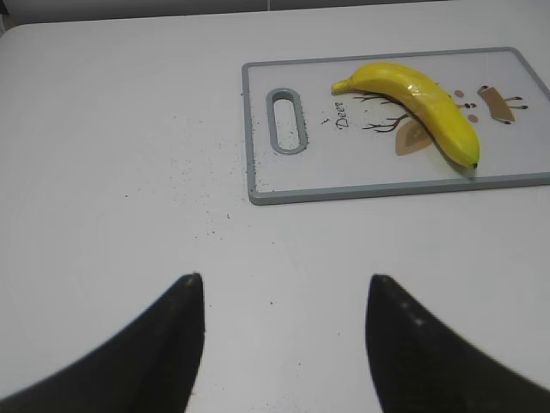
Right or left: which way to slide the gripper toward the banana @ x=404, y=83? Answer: Right
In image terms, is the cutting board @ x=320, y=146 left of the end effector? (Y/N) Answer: N
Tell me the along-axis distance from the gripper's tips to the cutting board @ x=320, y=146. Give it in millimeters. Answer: About 344 mm
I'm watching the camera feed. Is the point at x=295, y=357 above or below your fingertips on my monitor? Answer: Below
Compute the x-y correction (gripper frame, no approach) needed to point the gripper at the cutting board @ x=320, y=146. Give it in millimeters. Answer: Right 42 mm / down 38 mm
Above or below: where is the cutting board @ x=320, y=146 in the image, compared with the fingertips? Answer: Above
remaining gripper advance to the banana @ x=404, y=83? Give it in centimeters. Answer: About 37.8 cm
